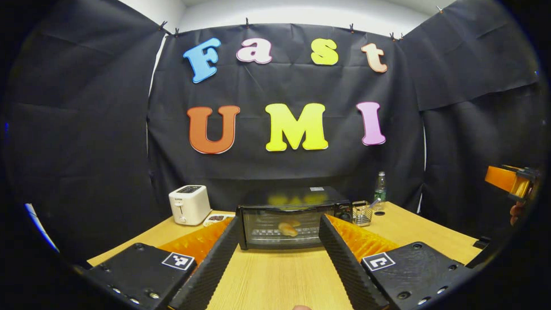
Length of the straight line joining the golden bun-like food at pixel x=288, y=227 and the bottle at pixel x=381, y=189? Answer in inches. Tell me briefly. -> Best guess: 18.8 inches.
Please estimate how far the black electric oven at pixel x=263, y=232 lies from the white toaster at pixel x=189, y=205. Answer in inches. Tell me briefly. -> ~12.4 inches
What's the spatial distance between point x=400, y=30 and point x=313, y=42? Answer in inches. Tell me briefly. -> 32.9 inches or so.
How far back from the lens is the golden bun-like food at pixel x=288, y=227? Answer in inches. Answer in a sentence. -> It's roughly 19.0 inches from the lens.
